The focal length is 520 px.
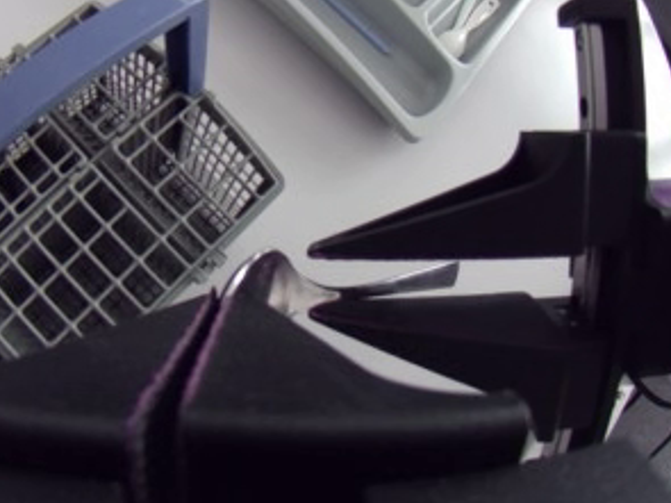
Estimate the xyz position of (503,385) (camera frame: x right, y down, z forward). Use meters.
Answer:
(0.048, 0.038, 0.137)

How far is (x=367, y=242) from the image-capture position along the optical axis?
0.142 meters

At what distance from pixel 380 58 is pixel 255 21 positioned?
0.115 metres

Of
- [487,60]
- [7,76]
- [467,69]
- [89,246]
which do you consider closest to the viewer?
[7,76]

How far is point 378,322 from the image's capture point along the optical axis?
14.3 centimetres

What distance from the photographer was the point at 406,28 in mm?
410

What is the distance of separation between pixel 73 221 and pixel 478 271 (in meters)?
0.322

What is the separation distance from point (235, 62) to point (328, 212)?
140 millimetres

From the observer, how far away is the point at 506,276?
436mm

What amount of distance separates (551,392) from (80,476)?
12.9cm

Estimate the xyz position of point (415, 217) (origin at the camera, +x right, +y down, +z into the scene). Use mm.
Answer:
(21, -9, 135)

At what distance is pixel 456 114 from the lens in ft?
1.472

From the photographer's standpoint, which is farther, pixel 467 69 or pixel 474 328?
pixel 467 69

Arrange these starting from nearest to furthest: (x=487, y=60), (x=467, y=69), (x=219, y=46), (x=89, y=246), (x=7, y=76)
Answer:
(x=7, y=76)
(x=89, y=246)
(x=219, y=46)
(x=467, y=69)
(x=487, y=60)

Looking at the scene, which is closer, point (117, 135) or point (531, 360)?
point (531, 360)

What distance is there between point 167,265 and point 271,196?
61mm

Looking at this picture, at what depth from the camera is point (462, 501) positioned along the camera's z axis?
0.125 ft

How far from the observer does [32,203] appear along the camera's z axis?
20.9 centimetres

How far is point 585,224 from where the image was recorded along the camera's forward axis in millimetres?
124

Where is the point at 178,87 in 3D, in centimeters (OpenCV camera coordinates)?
(-7.6, -8.0, 23.4)

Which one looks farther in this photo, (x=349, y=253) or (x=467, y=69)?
(x=467, y=69)

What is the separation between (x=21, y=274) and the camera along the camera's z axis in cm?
20.0

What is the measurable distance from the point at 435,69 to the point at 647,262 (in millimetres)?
342
